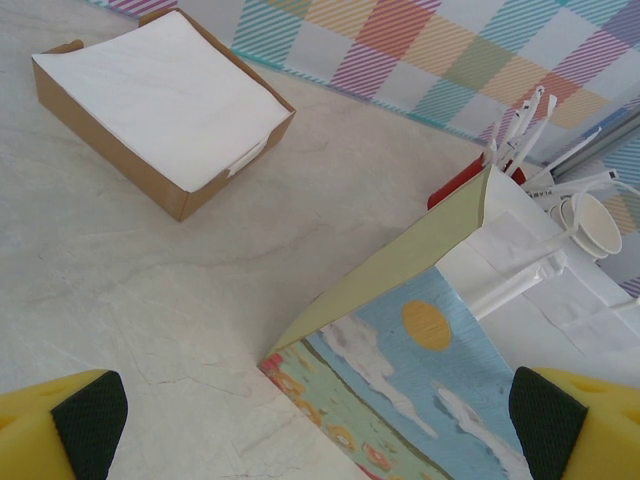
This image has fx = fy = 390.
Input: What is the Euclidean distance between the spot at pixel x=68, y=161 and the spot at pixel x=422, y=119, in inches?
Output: 24.2
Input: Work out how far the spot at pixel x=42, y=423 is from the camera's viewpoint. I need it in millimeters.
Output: 67
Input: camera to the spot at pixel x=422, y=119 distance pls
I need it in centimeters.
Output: 77.1
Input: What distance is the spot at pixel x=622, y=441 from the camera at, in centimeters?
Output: 6.1
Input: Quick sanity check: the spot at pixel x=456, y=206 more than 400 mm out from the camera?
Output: nope
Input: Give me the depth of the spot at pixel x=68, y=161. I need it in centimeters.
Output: 41.1
